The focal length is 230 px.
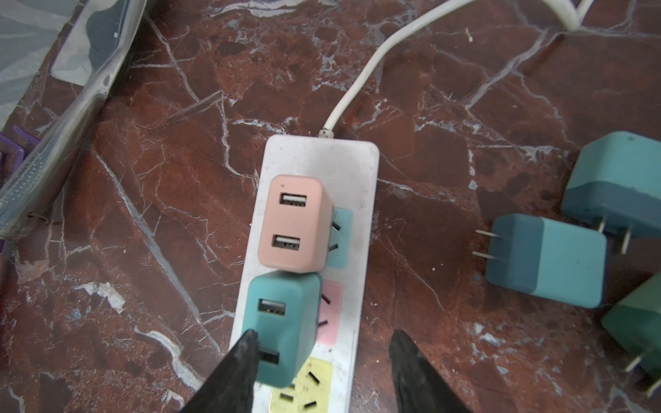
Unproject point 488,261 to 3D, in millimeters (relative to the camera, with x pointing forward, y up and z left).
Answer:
(152, -33, -108)

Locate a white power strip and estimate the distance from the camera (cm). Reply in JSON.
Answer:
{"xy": [357, 171], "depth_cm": 14.9}

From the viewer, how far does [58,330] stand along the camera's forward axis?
0.203 metres

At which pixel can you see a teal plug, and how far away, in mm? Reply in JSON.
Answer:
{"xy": [283, 322], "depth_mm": 97}

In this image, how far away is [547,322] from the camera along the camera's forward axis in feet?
0.478

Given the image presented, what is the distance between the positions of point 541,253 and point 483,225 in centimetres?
3.5

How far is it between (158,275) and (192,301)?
1.51 inches

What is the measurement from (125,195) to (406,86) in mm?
261

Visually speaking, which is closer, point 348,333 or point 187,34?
point 348,333

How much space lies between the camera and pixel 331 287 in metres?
0.141

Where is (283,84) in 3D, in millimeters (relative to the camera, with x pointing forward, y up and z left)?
(203, 101, 34)

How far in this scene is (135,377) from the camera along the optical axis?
18.4 cm

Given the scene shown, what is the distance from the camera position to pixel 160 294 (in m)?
0.192

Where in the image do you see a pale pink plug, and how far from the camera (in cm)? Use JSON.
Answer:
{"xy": [291, 222], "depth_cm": 10.3}

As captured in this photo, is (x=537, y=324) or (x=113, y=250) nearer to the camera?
(x=537, y=324)

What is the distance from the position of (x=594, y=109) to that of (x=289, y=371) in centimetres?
24.5

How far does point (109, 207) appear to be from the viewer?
8.39 inches

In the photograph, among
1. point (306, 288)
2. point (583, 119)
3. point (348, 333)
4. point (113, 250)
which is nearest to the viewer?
point (306, 288)

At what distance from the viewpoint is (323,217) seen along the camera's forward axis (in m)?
0.109

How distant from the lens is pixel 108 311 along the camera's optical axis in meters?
0.197
